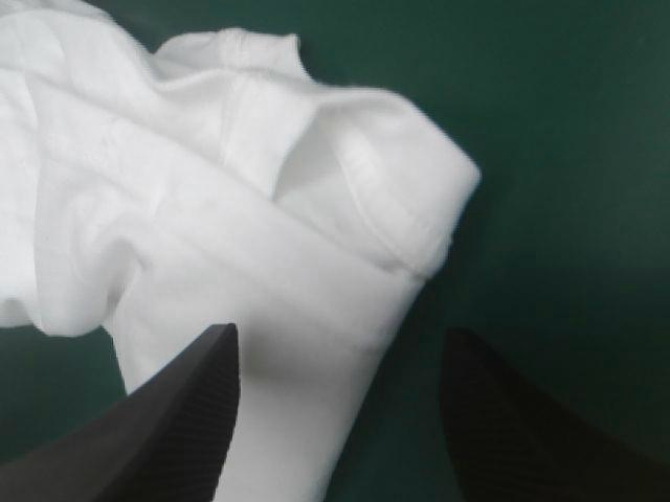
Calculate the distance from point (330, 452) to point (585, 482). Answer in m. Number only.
0.100
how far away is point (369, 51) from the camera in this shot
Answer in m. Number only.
0.139
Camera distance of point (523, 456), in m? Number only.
0.075
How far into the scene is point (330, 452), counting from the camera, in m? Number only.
0.151
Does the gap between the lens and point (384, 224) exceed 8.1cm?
Yes.
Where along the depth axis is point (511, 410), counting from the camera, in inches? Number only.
3.3
